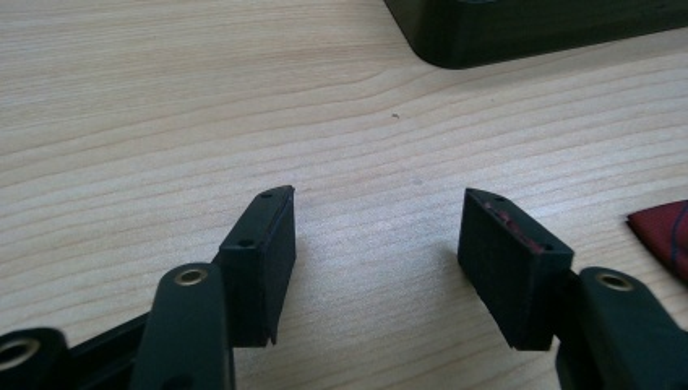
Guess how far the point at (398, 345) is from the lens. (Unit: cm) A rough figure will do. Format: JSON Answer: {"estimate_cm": 10}
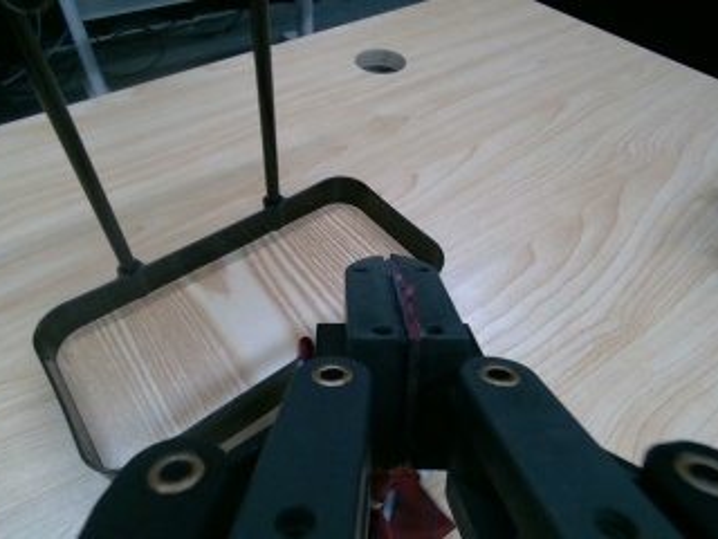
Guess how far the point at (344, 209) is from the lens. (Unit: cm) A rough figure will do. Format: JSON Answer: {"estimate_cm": 32}
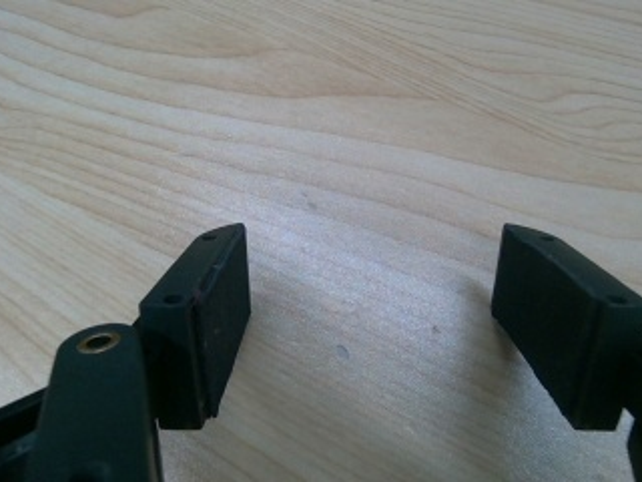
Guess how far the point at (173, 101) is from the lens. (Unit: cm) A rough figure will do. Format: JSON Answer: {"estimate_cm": 14}
